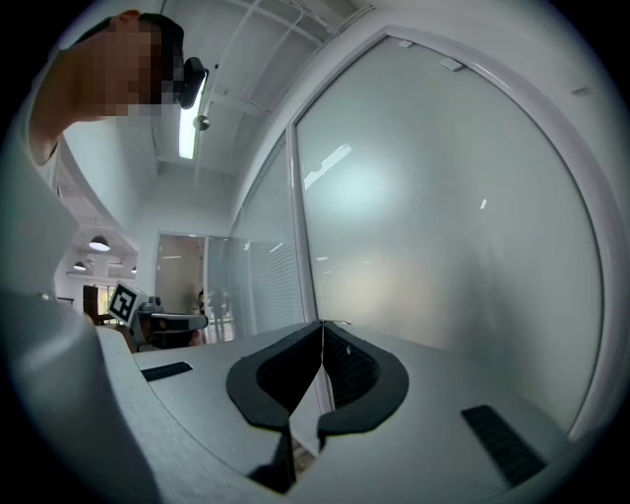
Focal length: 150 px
Tell me how far into the scene point [383, 218] sits, measured from the camera. Give it in inches.
About 15.5 inches.
what depth is point [311, 172] at
Give it in inches.
About 26.9 inches.
Along the viewing direction, how far away is point [259, 204]? Give it in inches.
About 46.9 inches.
I want to know how far point [186, 232] is from the camera. Give it in inches.
About 81.0 inches.
What's the depth of point [271, 187] in this frame? Give it in inches.
About 39.6 inches.
depth from camera for point [444, 177]
Give it in inches.
About 10.5 inches.
